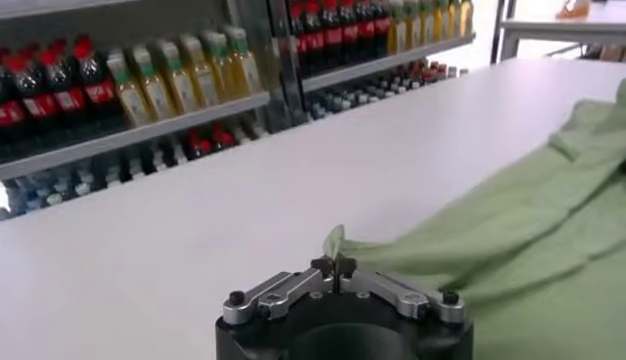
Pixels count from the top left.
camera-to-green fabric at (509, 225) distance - 30 cm.
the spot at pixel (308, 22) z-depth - 108 cm.
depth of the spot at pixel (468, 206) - 34 cm.
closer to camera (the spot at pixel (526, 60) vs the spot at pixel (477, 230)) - The spot at pixel (477, 230).
